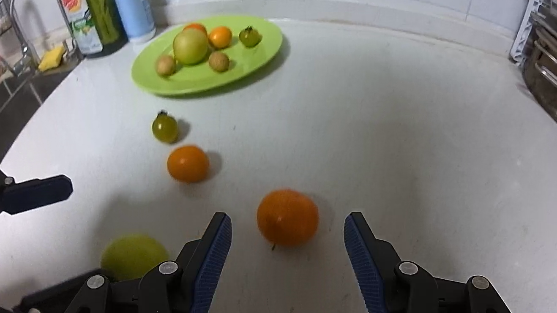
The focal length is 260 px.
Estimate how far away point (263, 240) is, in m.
0.177
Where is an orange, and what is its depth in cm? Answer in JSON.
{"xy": [287, 216], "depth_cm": 15.0}
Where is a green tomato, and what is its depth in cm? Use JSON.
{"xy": [165, 128], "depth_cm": 22.6}
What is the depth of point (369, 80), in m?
0.300
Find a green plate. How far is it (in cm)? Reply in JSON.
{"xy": [195, 78], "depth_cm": 30.4}
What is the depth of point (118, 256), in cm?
12.1
